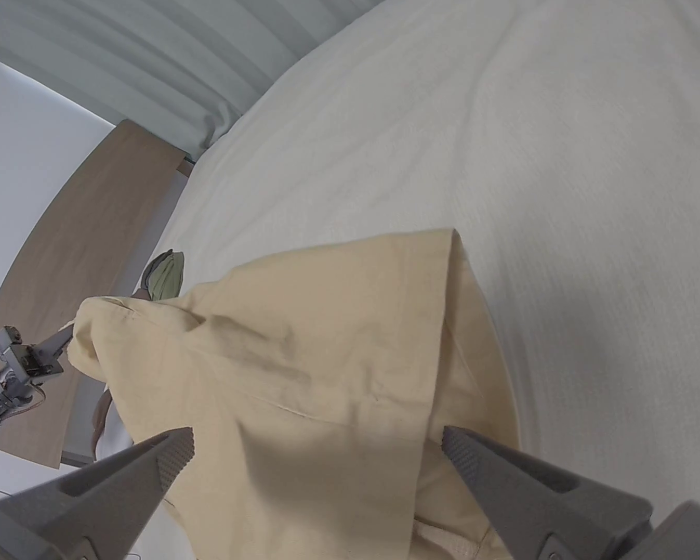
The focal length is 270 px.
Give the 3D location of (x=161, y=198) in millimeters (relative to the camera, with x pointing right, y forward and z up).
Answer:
(-871, 1054, 395)

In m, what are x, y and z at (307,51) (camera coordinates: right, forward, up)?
(-0.142, 0.891, 0.922)

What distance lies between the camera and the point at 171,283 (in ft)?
1.548

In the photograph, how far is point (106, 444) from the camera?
32.2 centimetres

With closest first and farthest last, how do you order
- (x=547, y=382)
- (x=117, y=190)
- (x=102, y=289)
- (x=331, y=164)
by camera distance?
1. (x=547, y=382)
2. (x=331, y=164)
3. (x=102, y=289)
4. (x=117, y=190)

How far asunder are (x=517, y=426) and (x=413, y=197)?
0.478ft

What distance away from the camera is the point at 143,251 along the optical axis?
3.112ft

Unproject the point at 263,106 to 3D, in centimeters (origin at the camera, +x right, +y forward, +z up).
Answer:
(-27.9, 80.2, 59.8)

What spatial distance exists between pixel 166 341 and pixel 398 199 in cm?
19.3

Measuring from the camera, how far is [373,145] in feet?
0.791

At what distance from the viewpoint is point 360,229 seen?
20.0 centimetres

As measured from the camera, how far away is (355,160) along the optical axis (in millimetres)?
249

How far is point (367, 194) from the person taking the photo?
213mm

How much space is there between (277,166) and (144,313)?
0.953 ft

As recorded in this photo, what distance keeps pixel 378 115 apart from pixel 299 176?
0.116 m

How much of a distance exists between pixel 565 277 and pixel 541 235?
2.4 cm

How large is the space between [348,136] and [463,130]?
0.146 m

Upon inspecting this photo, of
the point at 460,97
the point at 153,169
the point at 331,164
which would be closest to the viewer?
the point at 460,97

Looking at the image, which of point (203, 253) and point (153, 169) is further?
point (153, 169)

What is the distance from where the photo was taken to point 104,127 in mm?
928

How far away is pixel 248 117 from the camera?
35.35 inches

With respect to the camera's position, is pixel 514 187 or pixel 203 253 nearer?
pixel 514 187

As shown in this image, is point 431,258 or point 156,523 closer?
point 431,258
